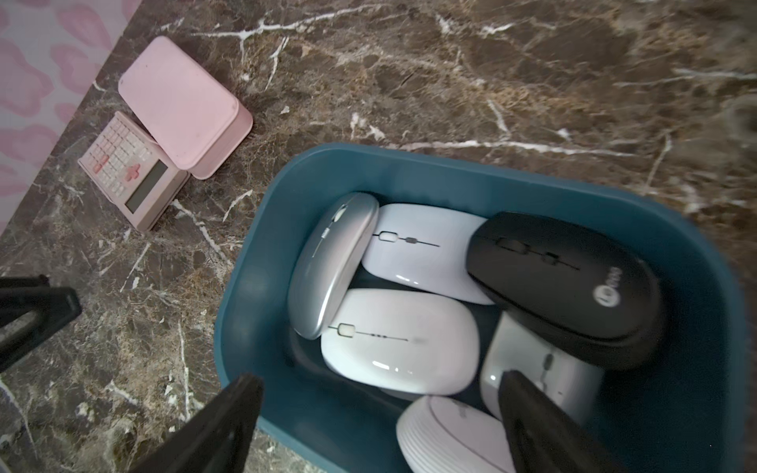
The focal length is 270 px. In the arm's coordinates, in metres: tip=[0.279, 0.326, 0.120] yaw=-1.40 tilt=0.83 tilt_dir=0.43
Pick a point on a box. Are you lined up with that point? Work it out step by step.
Box: pixel (409, 167)
Going straight down, the gripper lands at: (409, 367)
Gap right in the picture ≈ 0.007 m
Gap up in the picture ≈ 0.113 m
Picture right, in the arm's axes = (cos(yaw), sin(yaw)) = (cos(-1.40), sin(-1.40)) = (0.170, -0.985)
Picture up, in the arm's axes = (-sin(yaw), cos(yaw)) = (0.985, 0.170)
Move = gap right × picture right + gap up × picture up = 0.007 × (0.170, -0.985) + 0.113 × (0.985, 0.170) = (0.112, 0.012) m
Goal = tip + move = (0.279, 0.326) + (0.112, 0.012) = (0.391, 0.338) m
Distance to move = √(0.112² + 0.012²) = 0.113 m
Lined up (within 0.02 m)? 0.113 ≥ 0.02, so no
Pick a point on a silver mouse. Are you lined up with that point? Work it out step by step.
Silver mouse: pixel (332, 262)
Going straight down, the gripper lands at: (409, 367)
Gap right in the picture ≈ -0.052 m
Gap up in the picture ≈ 0.063 m
Picture right, in the arm's axes = (cos(yaw), sin(yaw)) = (cos(-1.40), sin(-1.40)) = (0.170, -0.985)
Picture up, in the arm's axes = (-sin(yaw), cos(yaw)) = (0.985, 0.170)
Move = gap right × picture right + gap up × picture up = -0.052 × (0.170, -0.985) + 0.063 × (0.985, 0.170) = (0.053, 0.062) m
Goal = tip + move = (0.279, 0.326) + (0.053, 0.062) = (0.332, 0.388) m
Distance to move = √(0.053² + 0.062²) = 0.082 m
Lined up (within 0.02 m)? 0.082 ≥ 0.02, so no
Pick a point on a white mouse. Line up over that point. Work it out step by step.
White mouse: pixel (401, 339)
Going straight down, the gripper lands at: (409, 367)
Gap right in the picture ≈ -0.005 m
Gap up in the picture ≈ 0.015 m
Picture right, in the arm's axes = (cos(yaw), sin(yaw)) = (cos(-1.40), sin(-1.40)) = (0.170, -0.985)
Picture up, in the arm's axes = (-sin(yaw), cos(yaw)) = (0.985, 0.170)
Move = gap right × picture right + gap up × picture up = -0.005 × (0.170, -0.985) + 0.015 × (0.985, 0.170) = (0.014, 0.007) m
Goal = tip + move = (0.279, 0.326) + (0.014, 0.007) = (0.293, 0.333) m
Distance to move = √(0.014² + 0.007²) = 0.016 m
Lined up already (within 0.02 m)? 0.016 < 0.02, so yes
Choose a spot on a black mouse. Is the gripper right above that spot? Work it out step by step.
Black mouse: pixel (565, 282)
Going straight down, the gripper lands at: (409, 367)
Gap right in the picture ≈ 0.084 m
Gap up in the picture ≈ 0.041 m
Picture right, in the arm's axes = (cos(yaw), sin(yaw)) = (cos(-1.40), sin(-1.40)) = (0.170, -0.985)
Picture up, in the arm's axes = (-sin(yaw), cos(yaw)) = (0.985, 0.170)
Move = gap right × picture right + gap up × picture up = 0.084 × (0.170, -0.985) + 0.041 × (0.985, 0.170) = (0.055, -0.076) m
Goal = tip + move = (0.279, 0.326) + (0.055, -0.076) = (0.334, 0.250) m
Distance to move = √(0.055² + (-0.076)²) = 0.094 m
Lined up (within 0.02 m)? 0.094 ≥ 0.02, so no
